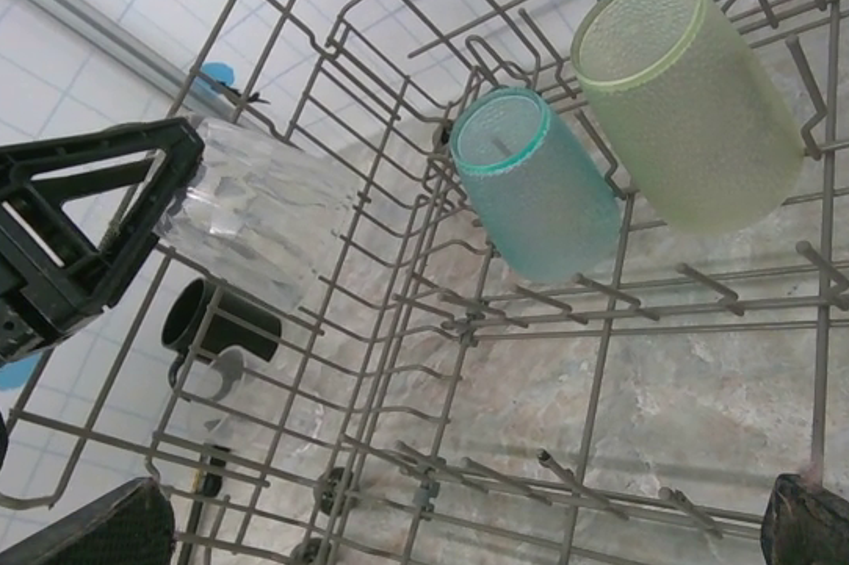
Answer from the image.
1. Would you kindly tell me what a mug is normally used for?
It is normally used for drinking hot drinks such as tea or coffee.
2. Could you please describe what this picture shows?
A close view of a grey wire dish rack holding coloured and clear cups, with black gripper parts at the edges and other items such as a dark mug beyond the wires.
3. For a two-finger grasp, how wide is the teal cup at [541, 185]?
6.6 centimetres.
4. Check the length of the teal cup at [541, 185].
11.3 centimetres.
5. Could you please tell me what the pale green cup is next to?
The teal cup
